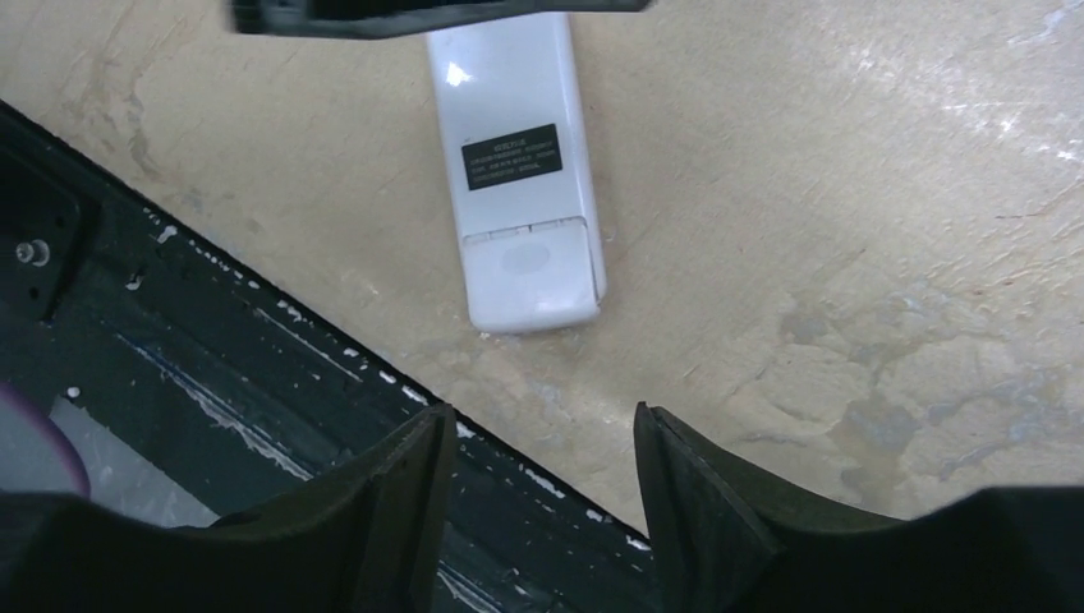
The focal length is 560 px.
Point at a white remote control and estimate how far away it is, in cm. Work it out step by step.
Position in the image: (513, 137)
Edges: (450, 185), (588, 164)
Span in the image = √((588 - 450)² + (185 - 164)²) = 140 px
Actual span ≈ 5.3 cm
Depth = focal length · actual span / span in the image = 560 · 5.3 / 140 = 21.2 cm
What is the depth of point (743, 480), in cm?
9.0
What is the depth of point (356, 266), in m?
0.243
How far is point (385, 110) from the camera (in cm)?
23.2
